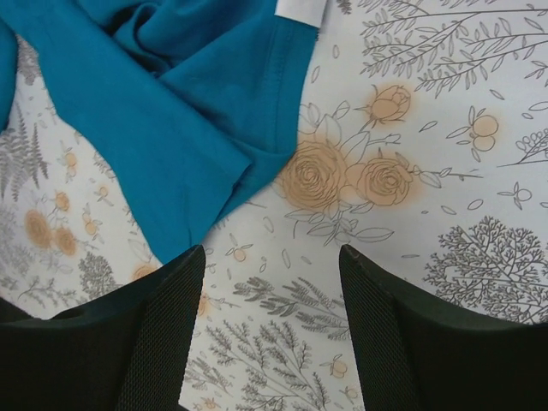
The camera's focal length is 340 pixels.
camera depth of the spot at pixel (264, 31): 6.5 in
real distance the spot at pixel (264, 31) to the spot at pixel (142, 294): 5.4 in
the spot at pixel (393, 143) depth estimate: 6.8 in
